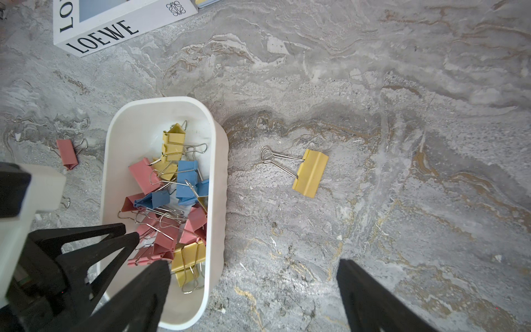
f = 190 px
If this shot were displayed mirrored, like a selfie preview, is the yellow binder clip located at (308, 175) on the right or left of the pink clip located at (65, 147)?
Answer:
left
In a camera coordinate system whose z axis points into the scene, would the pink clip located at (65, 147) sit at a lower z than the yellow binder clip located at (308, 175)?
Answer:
no
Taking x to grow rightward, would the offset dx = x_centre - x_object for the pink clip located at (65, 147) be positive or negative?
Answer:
positive
